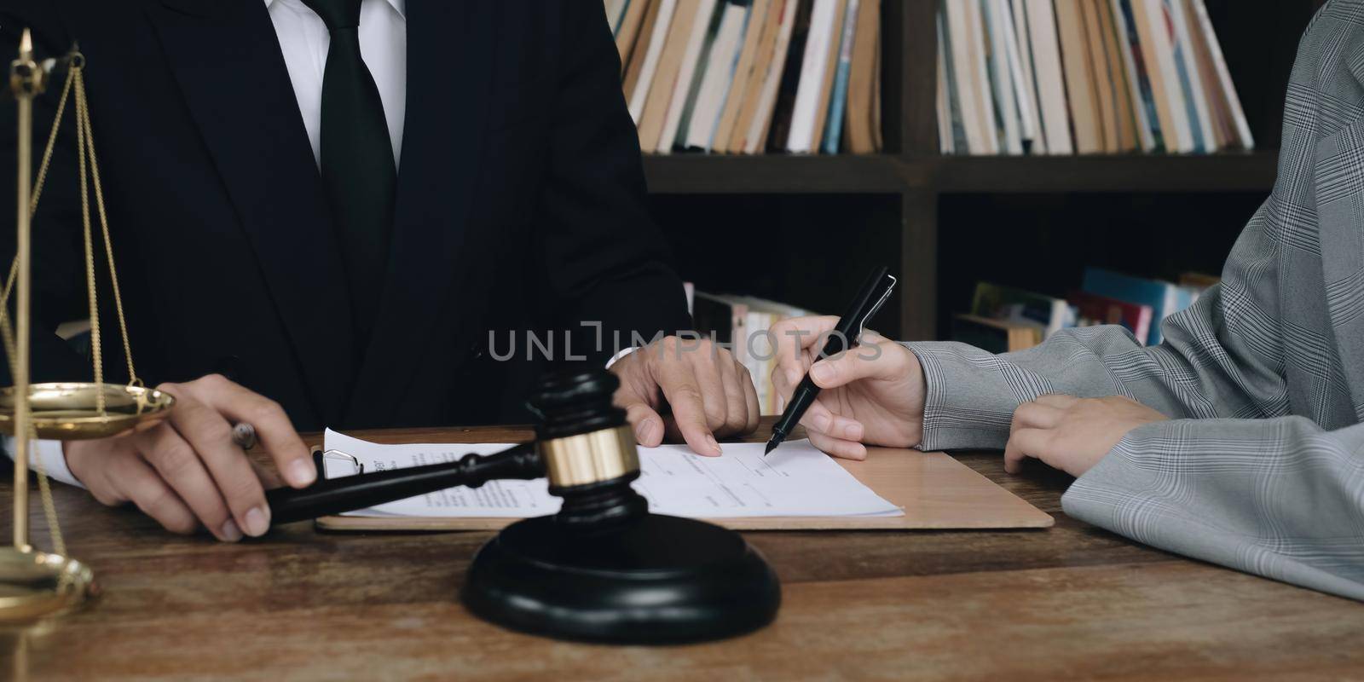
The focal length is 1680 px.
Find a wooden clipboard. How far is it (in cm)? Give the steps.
Position in the image: (884, 475)
Opposite edges: (317, 524), (1043, 513)
Size in pixels = √((1043 − 317)² + (524 − 513)²) = 726 px
Physical size ≈ 33.4 cm
Distance = focal length × physical size / size in pixels = 1680 × 33.4 / 726 = 77.3 cm
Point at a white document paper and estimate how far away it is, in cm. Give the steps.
Position in the image: (659, 483)
Opposite edges: (327, 475), (900, 511)
Size in pixels = √((900 − 327)² + (511 − 475)²) = 574 px
Physical size ≈ 26.9 cm
Distance = focal length × physical size / size in pixels = 1680 × 26.9 / 574 = 78.7 cm
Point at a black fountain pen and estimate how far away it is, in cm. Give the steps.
Position in the image: (835, 347)
Opposite edges: (764, 454), (888, 269)
Size in pixels = √((888 − 764)² + (454 − 269)²) = 223 px
Physical size ≈ 11.9 cm
Distance = focal length × physical size / size in pixels = 1680 × 11.9 / 223 = 89.7 cm
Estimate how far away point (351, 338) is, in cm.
110.6
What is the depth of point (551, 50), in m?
1.185
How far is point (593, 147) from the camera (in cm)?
121.4
